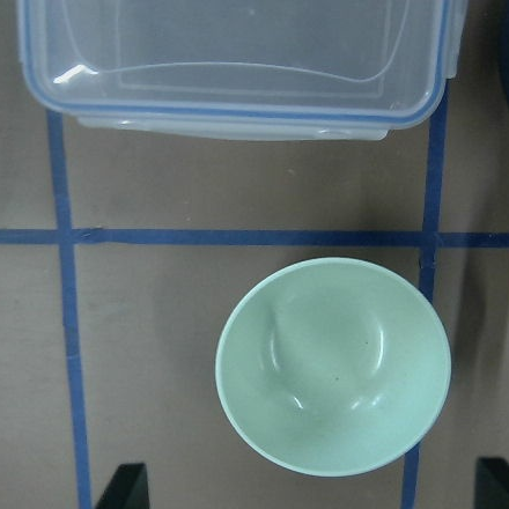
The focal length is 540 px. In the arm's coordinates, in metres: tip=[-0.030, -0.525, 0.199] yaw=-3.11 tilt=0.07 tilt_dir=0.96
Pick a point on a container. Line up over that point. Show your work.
Container: at (233, 58)
Spot straight below the gripper: (298, 316)
Offset right in the picture ~ -0.037 m
Offset up in the picture ~ 0.160 m
Picture right, in the arm's axes = (cos(yaw), sin(yaw)) = (cos(-3.11), sin(-3.11)) = (-1.000, -0.032)
Picture up, in the arm's axes = (-sin(yaw), cos(yaw)) = (0.032, -1.000)
Move = offset right * picture right + offset up * picture up = -0.037 * (-1.000, -0.032) + 0.160 * (0.032, -1.000) = (0.042, -0.159) m
Goal = tip + move = (-0.030, -0.525) + (0.042, -0.159) = (0.012, -0.684) m
Length of the move = sqrt(0.042**2 + (-0.159)**2) = 0.164 m
Lined up already (within 0.02 m)? 0.164 >= 0.02, so no
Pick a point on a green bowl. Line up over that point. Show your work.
Green bowl: at (333, 363)
Spot straight below the gripper: (298, 316)
Offset right in the picture ~ 0.023 m
Offset up in the picture ~ -0.034 m
Picture right, in the arm's axes = (cos(yaw), sin(yaw)) = (cos(-3.11), sin(-3.11)) = (-1.000, -0.032)
Picture up, in the arm's axes = (-sin(yaw), cos(yaw)) = (0.032, -1.000)
Move = offset right * picture right + offset up * picture up = 0.023 * (-1.000, -0.032) + (-0.034) * (0.032, -1.000) = (-0.024, 0.033) m
Goal = tip + move = (-0.030, -0.525) + (-0.024, 0.033) = (-0.054, -0.492) m
Length of the move = sqrt((-0.024)**2 + 0.033**2) = 0.041 m
Lined up already (within 0.02 m)? 0.041 >= 0.02, so no
